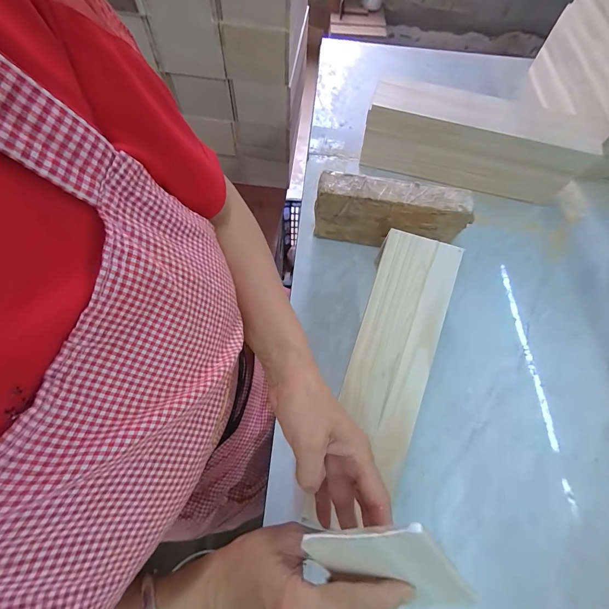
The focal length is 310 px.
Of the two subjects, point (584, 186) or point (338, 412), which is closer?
point (338, 412)

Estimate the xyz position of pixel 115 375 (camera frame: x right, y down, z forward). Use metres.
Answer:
(-0.105, 0.040, 0.174)

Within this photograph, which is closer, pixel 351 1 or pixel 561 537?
pixel 561 537

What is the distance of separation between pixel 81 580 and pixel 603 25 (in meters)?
0.987

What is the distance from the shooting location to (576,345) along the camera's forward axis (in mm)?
438

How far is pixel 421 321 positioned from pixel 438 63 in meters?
0.755

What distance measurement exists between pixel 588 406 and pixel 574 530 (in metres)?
0.149

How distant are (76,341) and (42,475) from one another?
0.198ft

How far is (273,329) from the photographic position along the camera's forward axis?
28.2 cm

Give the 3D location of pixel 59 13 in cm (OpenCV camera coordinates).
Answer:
(-11.9, -14.1, 15.1)

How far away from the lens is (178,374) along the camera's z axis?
20.0cm

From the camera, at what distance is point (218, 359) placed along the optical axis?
0.229m

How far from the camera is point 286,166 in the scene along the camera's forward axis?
0.795m

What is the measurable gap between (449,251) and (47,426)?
38.2 centimetres

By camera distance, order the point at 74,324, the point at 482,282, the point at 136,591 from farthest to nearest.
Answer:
1. the point at 482,282
2. the point at 136,591
3. the point at 74,324

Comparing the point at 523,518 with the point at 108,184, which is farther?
the point at 523,518

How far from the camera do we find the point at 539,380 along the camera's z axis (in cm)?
41.5

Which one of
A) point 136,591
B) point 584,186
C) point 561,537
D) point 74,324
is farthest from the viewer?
point 584,186

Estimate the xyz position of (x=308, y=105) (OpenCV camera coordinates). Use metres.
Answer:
(0.018, -1.011, 1.584)

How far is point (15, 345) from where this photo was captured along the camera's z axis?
13.3 cm

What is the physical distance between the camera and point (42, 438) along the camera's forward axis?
0.145 meters

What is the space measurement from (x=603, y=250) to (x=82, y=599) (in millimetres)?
737

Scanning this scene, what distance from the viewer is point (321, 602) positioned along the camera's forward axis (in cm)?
21.0
